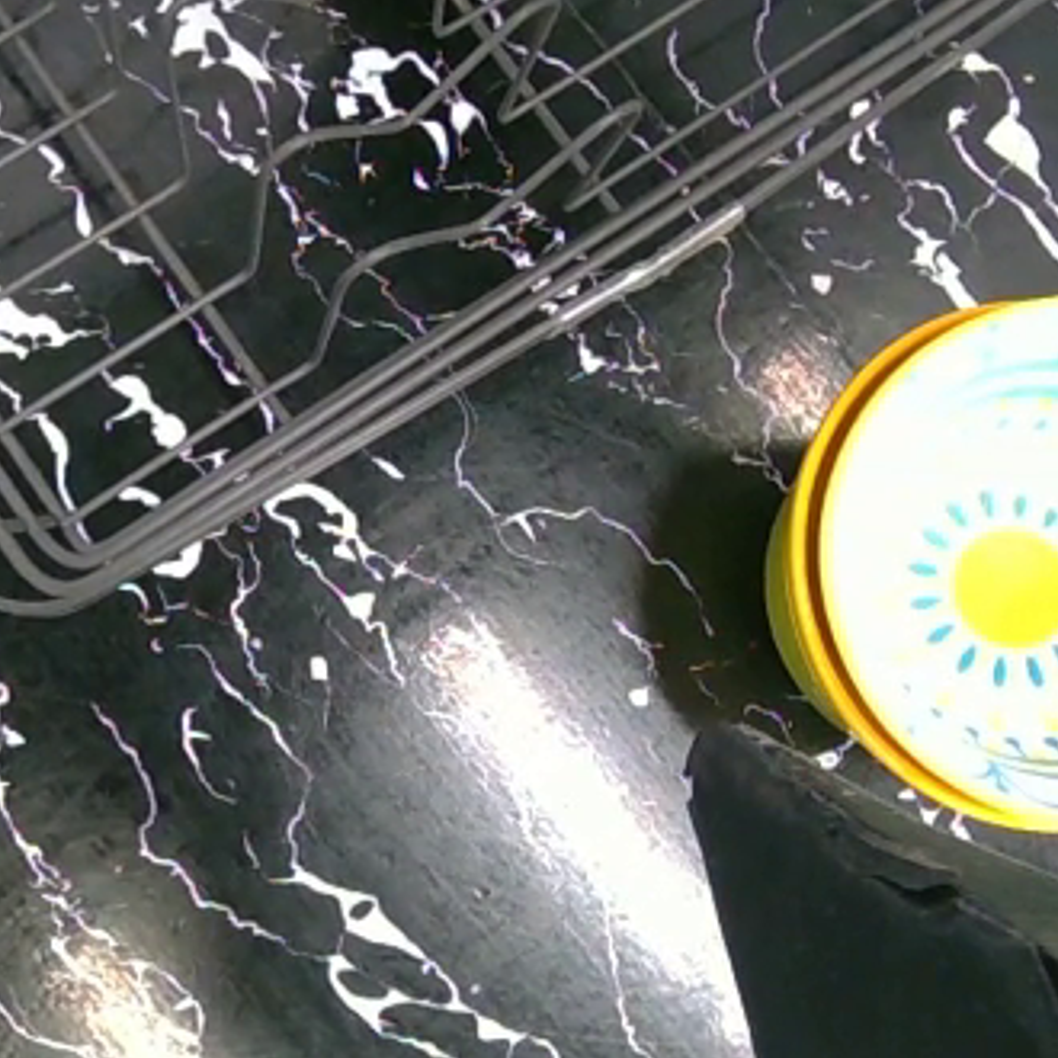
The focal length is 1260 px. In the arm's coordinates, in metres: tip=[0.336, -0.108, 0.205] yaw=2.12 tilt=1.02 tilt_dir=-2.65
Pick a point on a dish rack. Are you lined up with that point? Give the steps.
Dish rack: pixel (59, 168)
Spot straight below the gripper: (277, 766)
Offset right in the image ≈ -0.065 m
Offset up in the image ≈ 0.166 m
Image right, in the arm's axes = (cos(yaw), sin(yaw)) = (cos(2.12), sin(2.12)) = (-0.522, 0.853)
Image up, in the arm's axes = (-sin(yaw), cos(yaw)) = (-0.853, -0.522)
Move = offset right * image right + offset up * image up = -0.065 * (-0.522, 0.853) + 0.166 * (-0.853, -0.522) = (-0.108, -0.142) m
New position = tip + move = (0.336, -0.108) + (-0.108, -0.142) = (0.228, -0.250) m
Length of the move = sqrt((-0.108)^2 + (-0.142)^2) = 0.178 m
Lined up (within 0.02 m)? 0.178 >= 0.02, so no
